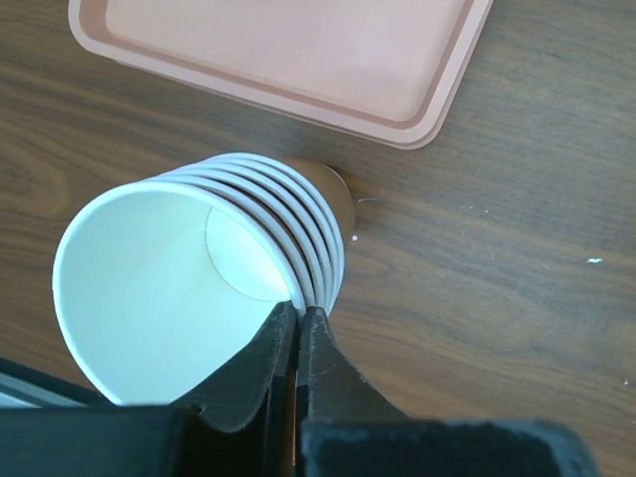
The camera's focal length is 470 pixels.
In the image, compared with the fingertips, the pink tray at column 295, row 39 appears higher.
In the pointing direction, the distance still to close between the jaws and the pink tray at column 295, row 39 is 19cm.
